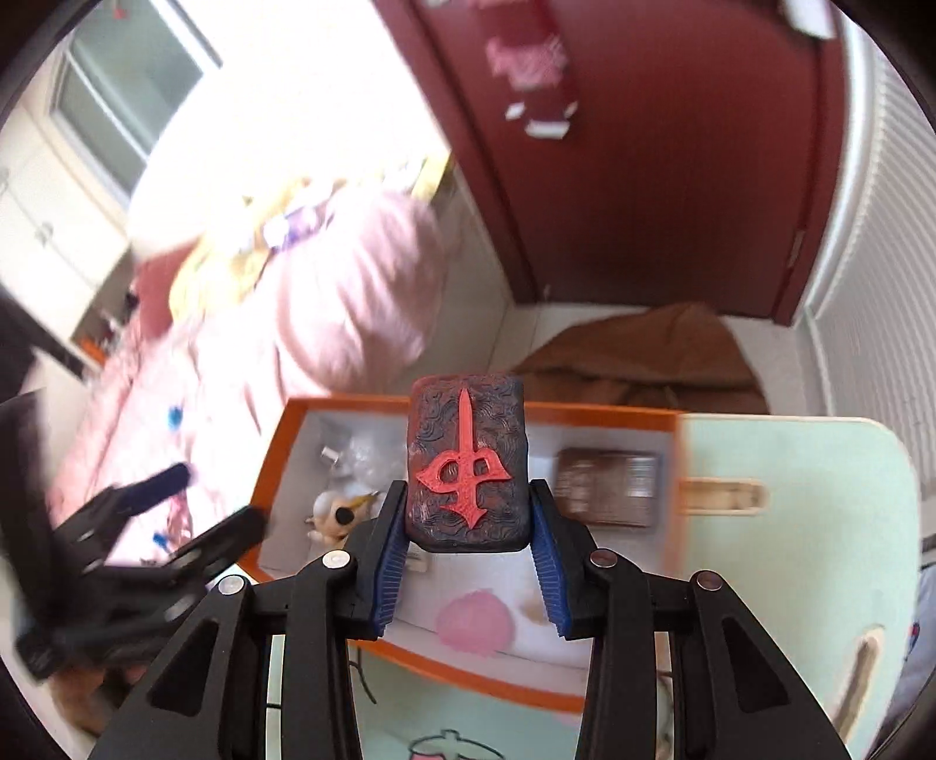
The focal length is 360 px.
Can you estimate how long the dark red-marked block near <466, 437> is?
54 millimeters
